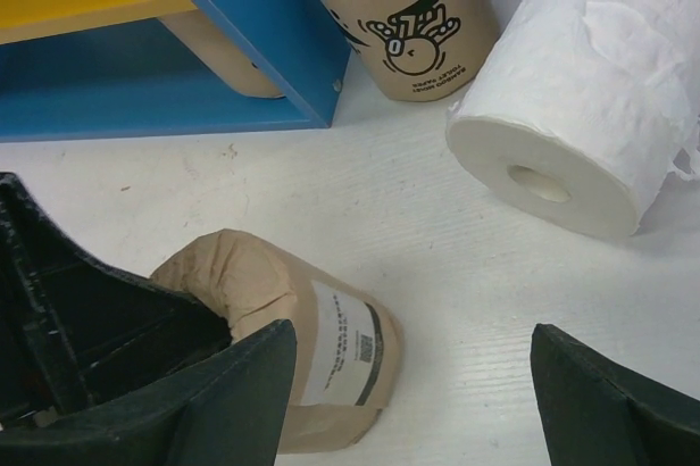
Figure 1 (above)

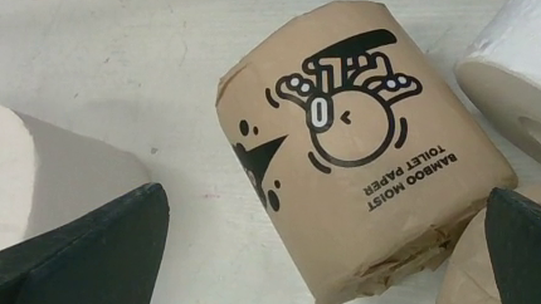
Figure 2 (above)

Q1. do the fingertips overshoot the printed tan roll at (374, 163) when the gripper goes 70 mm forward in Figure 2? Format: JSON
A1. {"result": true}

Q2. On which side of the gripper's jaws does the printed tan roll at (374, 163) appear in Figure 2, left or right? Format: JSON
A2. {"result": "right"}

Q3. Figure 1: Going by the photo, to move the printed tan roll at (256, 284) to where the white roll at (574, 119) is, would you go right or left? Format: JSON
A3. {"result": "right"}

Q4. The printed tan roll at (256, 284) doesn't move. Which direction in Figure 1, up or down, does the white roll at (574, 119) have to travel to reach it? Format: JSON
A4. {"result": "down"}

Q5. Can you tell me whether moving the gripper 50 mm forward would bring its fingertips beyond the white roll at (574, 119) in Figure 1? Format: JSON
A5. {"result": false}

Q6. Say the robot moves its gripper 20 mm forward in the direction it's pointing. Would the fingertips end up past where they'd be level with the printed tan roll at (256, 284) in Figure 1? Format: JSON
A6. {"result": false}

